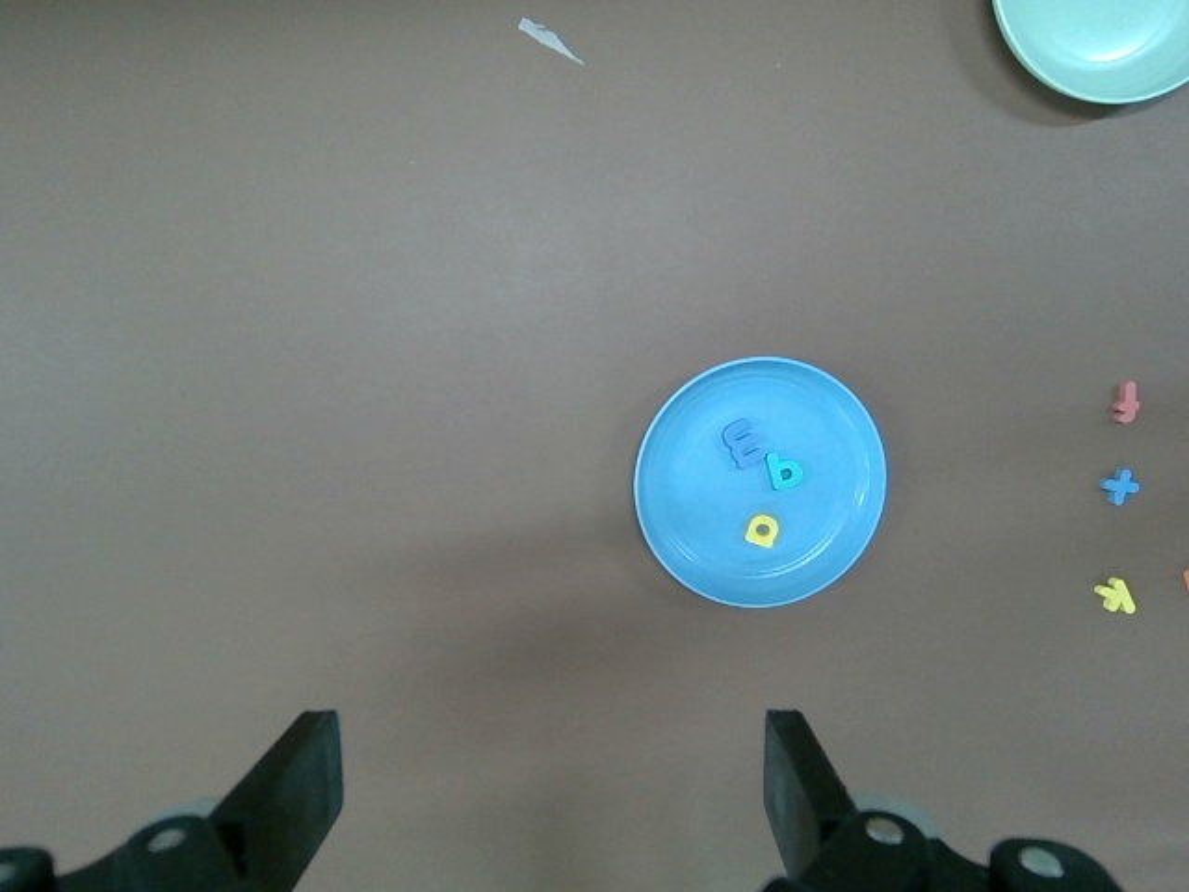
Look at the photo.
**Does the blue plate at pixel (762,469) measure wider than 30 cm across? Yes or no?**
no

